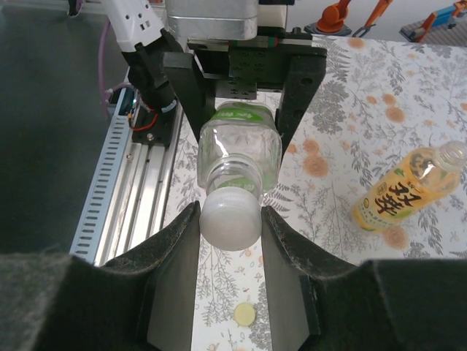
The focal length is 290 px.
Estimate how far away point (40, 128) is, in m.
0.531
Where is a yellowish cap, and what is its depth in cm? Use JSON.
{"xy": [244, 314], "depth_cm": 40.6}
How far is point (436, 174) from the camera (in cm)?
31.0
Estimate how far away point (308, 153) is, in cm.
53.3
